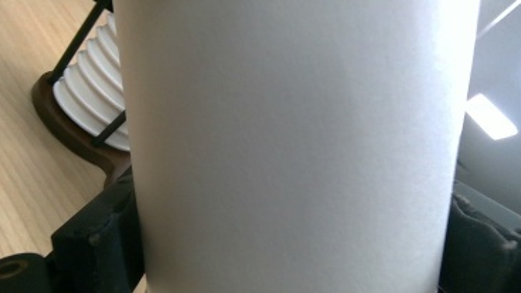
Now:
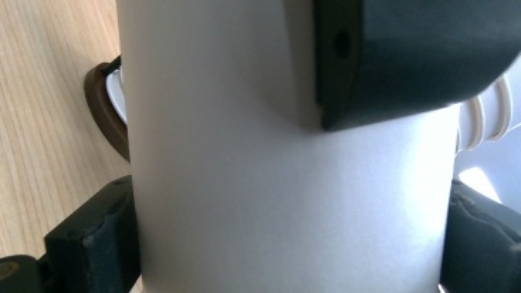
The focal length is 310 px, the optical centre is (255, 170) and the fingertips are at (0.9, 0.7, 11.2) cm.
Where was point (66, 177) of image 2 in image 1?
[24, 194]
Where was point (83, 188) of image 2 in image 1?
[47, 202]
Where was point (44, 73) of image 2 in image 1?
out of view
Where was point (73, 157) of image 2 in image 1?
[30, 173]
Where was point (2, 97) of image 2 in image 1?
out of view
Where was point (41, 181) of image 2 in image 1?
out of view
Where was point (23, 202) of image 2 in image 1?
out of view
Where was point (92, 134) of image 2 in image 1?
[50, 146]
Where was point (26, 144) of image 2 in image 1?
out of view
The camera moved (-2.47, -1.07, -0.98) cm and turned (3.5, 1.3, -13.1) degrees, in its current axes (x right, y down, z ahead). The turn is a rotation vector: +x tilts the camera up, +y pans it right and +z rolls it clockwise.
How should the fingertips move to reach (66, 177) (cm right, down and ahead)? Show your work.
Match in image 1: (24, 194)
Lens distortion: small
Corrected for the turn = (24, 194) rotated by (-3.5, -1.3, 13.1) degrees = (11, 159)
Parallax in x = 11 - 66 = -55 px
Pixels from centre = 11 - 255 = -244 px
Depth = (focal length · move right - pixels from centre · move ahead) / parallax = (310 · (-2.47) - (-244) · (-0.98)) / (-55) = (-765.7 - 239.12) / (-55) = -1004.82 / (-55) = 18.3 cm
Right of the camera ≈ -11.4 cm
Down from the camera ≈ 0.4 cm
From the fingertips = (right, down, depth) - fingertips = (-11.4, 0.4, 18.3) - (0.9, 0.7, 11.2) = (-12.3, -0.3, 7.1) cm
Between the fingers? no
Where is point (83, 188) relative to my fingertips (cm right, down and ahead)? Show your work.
Match in image 1: (47, 202)
Lens distortion: small
Corrected for the turn = (47, 202) rotated by (-3.5, -1.3, 13.1) degrees = (32, 172)
Parallax in x = 32 - 83 = -51 px
Pixels from centre = 32 - 255 = -223 px
Depth = (focal length · move right - pixels from centre · move ahead) / parallax = (310 · (-2.47) - (-223) · (-0.98)) / (-51) = (-765.7 - 218.54) / (-51) = -984.24 / (-51) = 19.3 cm
Right of the camera ≈ -10.9 cm
Down from the camera ≈ 1.1 cm
From the fingertips = (right, down, depth) - fingertips = (-10.9, 1.1, 19.3) - (0.9, 0.7, 11.2) = (-11.8, 0.4, 8.1) cm
Between the fingers? no
